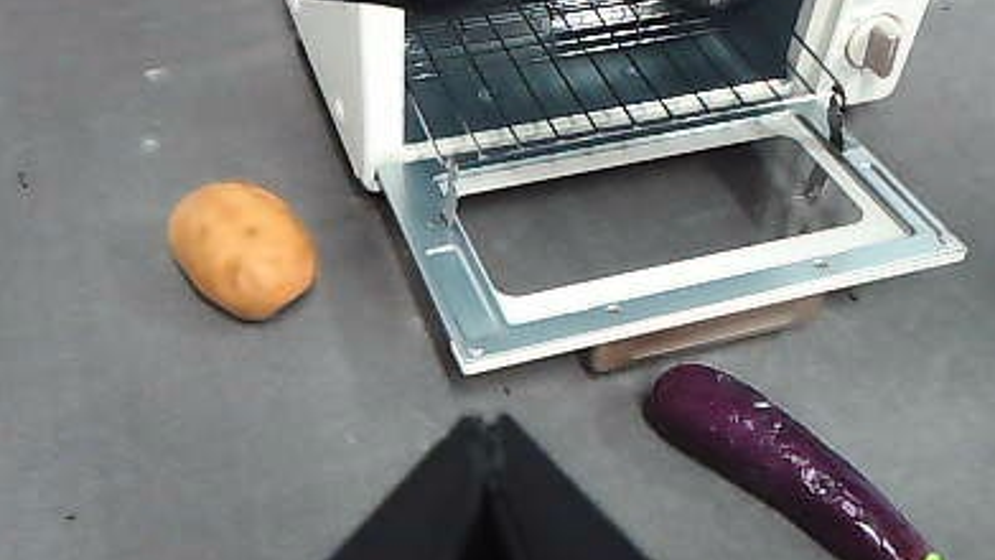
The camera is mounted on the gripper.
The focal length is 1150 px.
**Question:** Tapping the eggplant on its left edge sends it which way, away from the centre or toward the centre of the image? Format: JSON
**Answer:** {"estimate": "away from the centre"}

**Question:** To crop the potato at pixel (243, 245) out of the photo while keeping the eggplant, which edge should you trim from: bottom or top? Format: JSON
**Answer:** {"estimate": "top"}

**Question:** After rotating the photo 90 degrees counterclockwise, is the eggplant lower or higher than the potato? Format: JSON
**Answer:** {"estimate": "higher"}

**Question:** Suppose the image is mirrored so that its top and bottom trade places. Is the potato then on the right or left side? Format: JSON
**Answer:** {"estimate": "left"}

